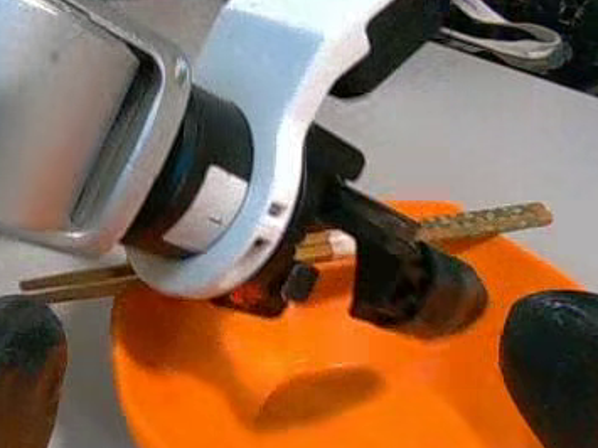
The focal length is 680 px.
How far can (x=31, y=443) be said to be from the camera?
0.265ft

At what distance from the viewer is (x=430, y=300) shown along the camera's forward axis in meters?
0.201

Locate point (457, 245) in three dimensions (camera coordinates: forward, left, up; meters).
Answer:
(0.278, -0.062, -0.009)

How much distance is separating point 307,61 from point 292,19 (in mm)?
15

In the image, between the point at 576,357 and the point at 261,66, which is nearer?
the point at 576,357

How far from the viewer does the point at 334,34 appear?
0.163m

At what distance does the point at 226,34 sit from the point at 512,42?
2.103ft

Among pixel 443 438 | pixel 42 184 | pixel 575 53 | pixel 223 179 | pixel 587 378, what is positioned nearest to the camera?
pixel 587 378

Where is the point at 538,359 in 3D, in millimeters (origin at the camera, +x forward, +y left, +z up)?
(93, -32, -18)

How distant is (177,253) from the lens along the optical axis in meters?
0.173

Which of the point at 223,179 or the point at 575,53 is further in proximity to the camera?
the point at 575,53

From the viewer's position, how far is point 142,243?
167 mm

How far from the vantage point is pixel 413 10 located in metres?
0.177

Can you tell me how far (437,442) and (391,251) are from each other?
0.096m

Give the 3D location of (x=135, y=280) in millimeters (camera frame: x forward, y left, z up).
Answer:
(221, 54, -19)

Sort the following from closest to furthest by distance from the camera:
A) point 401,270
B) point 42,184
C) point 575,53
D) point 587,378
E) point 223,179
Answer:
point 587,378 → point 42,184 → point 223,179 → point 401,270 → point 575,53

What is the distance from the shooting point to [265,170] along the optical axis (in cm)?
16.6

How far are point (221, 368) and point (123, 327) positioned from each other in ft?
0.168

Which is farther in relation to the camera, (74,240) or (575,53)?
(575,53)

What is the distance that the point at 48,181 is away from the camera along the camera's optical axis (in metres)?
0.136

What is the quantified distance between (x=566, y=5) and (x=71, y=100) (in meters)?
0.883

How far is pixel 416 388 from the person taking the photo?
0.885ft

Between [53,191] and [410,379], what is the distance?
7.06 inches
